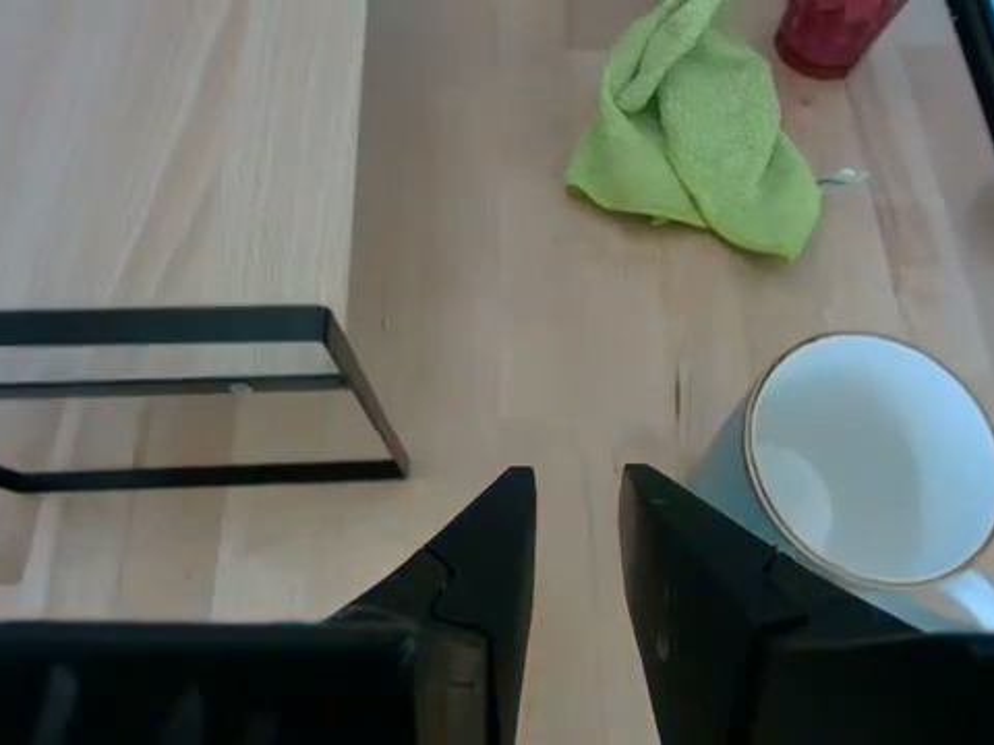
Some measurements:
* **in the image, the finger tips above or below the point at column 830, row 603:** above
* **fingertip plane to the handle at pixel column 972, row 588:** 9.3 centimeters
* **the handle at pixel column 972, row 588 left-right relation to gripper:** right
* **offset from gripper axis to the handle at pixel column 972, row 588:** 14.4 centimeters to the right, 8.9 centimeters down
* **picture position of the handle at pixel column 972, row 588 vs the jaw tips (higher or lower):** lower
